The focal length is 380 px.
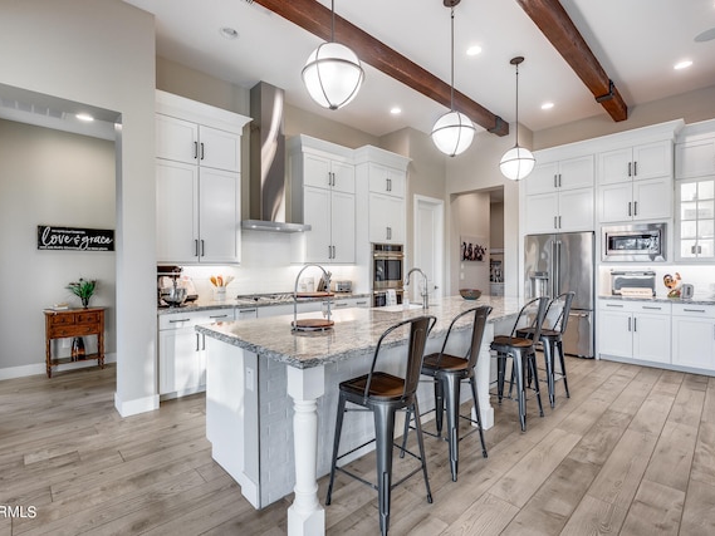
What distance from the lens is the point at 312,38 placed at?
12.4 feet

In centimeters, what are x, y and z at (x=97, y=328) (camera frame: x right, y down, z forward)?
(-322, 75, 462)

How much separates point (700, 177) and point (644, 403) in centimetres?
312

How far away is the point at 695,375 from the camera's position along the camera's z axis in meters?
4.59

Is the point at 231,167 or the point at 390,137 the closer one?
the point at 231,167

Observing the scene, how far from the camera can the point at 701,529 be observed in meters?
1.92

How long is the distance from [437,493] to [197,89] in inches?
182

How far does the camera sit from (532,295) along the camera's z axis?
5723 millimetres

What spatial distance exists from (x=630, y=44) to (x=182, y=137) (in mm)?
4674

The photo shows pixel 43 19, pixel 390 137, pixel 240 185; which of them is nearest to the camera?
pixel 43 19

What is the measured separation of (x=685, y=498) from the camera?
2.16 meters

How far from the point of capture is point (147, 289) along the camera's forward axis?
335 centimetres

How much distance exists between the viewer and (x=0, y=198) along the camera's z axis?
13.9 feet

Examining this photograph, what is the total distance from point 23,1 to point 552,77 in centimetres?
515

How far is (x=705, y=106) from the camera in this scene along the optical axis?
492 centimetres

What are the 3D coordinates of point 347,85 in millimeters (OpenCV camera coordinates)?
(-67, -1169, 2425)

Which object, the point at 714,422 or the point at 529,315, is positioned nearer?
the point at 714,422

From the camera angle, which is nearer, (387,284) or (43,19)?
(43,19)

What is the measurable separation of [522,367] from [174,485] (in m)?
2.56

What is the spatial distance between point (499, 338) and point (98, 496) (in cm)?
303

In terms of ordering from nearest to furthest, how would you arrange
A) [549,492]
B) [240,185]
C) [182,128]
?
1. [549,492]
2. [182,128]
3. [240,185]

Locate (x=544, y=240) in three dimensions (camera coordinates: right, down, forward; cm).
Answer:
(281, -41, 574)

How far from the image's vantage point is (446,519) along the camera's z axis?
1.95m
